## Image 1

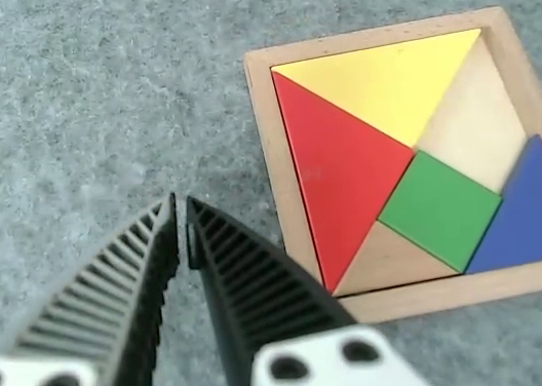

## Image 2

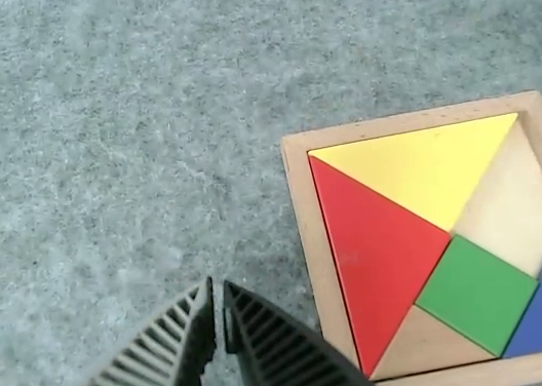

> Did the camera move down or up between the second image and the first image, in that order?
Down.
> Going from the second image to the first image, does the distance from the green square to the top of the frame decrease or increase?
Decrease.
